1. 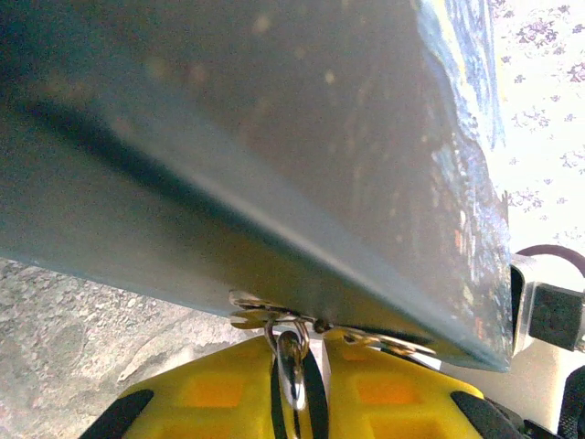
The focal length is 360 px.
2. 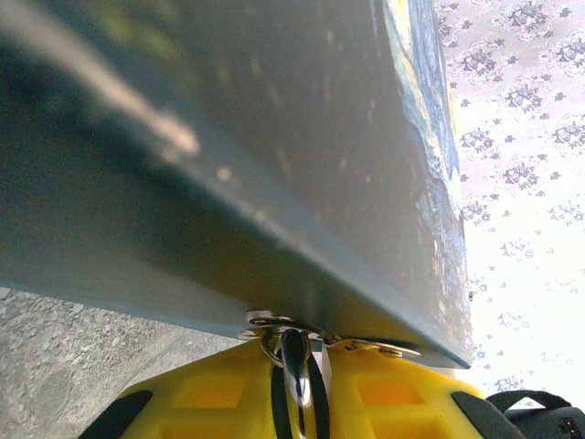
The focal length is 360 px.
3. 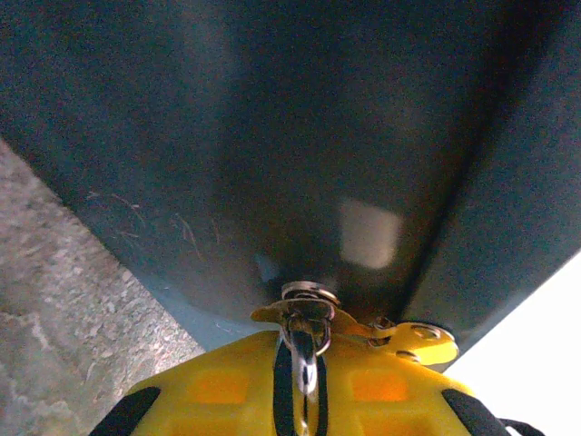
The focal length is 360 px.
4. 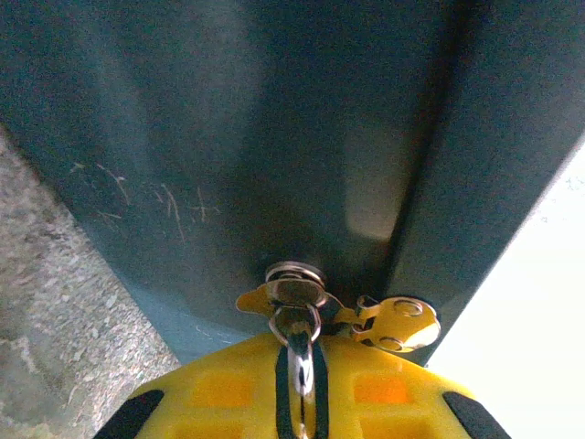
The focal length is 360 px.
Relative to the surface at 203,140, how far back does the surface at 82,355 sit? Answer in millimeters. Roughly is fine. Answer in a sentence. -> The distance from the camera to the surface at 82,355 exceeds that to the surface at 203,140 by 30 mm.
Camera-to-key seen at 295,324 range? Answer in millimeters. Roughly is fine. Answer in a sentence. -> The key seen at 295,324 lies at roughly 72 mm from the camera.
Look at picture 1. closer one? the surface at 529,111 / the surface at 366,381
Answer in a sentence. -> Comparing the surface at 529,111 with the surface at 366,381, the nearer to the camera is the surface at 366,381.
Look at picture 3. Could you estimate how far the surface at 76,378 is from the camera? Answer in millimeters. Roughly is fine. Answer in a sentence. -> The camera sees the surface at 76,378 at a depth of 70 mm.
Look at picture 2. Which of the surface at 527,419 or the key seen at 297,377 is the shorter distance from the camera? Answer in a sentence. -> Of the surface at 527,419 and the key seen at 297,377, the shallower in depth is the key seen at 297,377.
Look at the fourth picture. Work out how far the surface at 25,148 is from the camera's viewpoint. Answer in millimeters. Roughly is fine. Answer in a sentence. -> The z-distance from the camera to the surface at 25,148 is 58 mm.
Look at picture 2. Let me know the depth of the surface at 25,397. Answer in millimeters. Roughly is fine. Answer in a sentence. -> Along the camera's viewing axis, the surface at 25,397 is 87 mm out.
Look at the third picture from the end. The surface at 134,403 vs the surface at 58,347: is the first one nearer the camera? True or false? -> True.
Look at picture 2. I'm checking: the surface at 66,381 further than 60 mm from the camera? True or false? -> True.
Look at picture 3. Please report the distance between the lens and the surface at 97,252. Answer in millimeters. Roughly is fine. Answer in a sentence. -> From the look of it, the surface at 97,252 is 71 mm from the camera.
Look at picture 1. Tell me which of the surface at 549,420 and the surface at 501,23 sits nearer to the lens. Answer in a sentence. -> For the surface at 549,420 versus the surface at 501,23, closer to the camera is the surface at 549,420.
